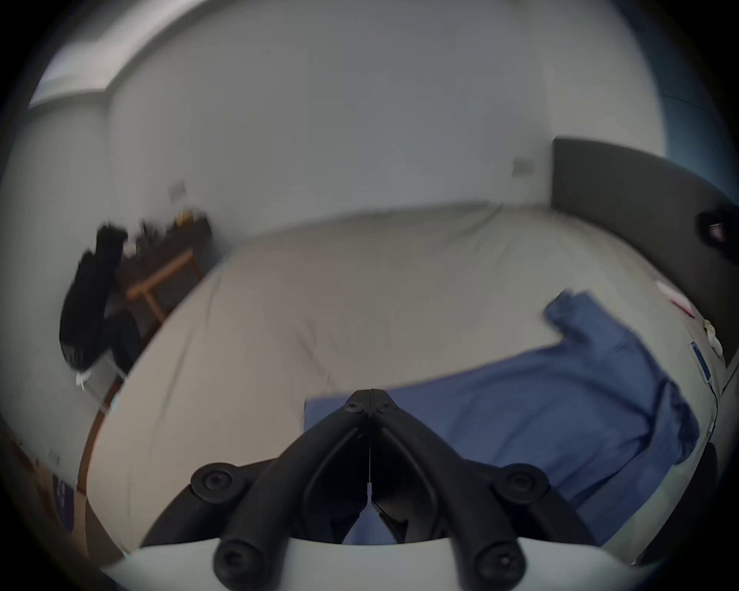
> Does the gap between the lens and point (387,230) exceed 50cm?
Yes.
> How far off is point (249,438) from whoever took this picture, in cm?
The depth is 24.7cm.
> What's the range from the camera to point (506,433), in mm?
That's 208mm.
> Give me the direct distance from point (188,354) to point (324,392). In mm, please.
That's roughly 389mm.
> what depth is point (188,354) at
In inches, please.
Approximately 15.8in.
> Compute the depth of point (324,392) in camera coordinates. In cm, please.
Looks like 30.7cm.
